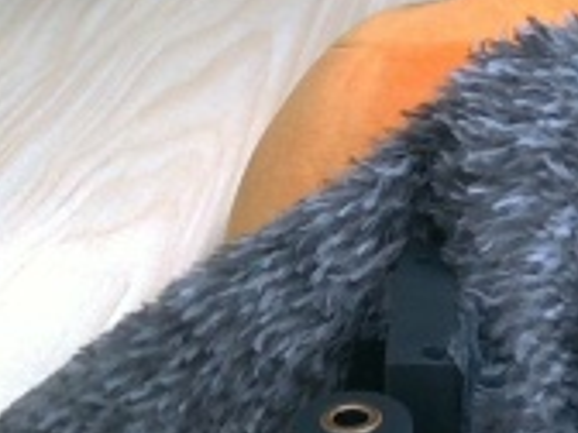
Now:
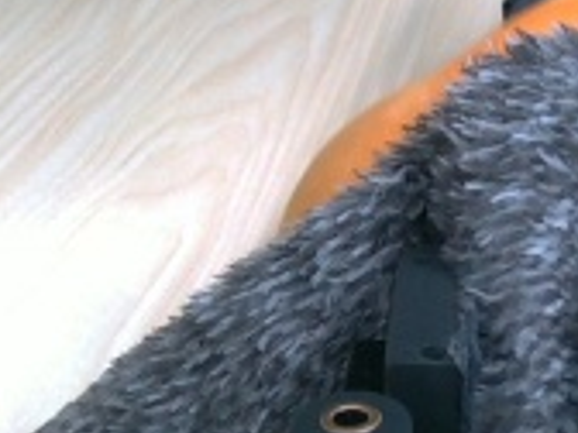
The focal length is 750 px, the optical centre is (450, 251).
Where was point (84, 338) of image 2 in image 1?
hidden
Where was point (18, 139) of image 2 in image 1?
out of view
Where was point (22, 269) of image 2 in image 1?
out of view
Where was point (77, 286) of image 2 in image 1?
[12, 342]
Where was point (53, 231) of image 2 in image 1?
out of view
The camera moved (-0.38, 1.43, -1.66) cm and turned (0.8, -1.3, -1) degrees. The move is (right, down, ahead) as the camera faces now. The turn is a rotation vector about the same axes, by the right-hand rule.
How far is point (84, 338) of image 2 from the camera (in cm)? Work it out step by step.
Match in image 1: hidden, so can't triangulate
Depth ≈ 20.3 cm
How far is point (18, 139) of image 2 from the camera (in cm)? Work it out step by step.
Match in image 1: out of view, so can't triangulate
Depth ≈ 23.9 cm
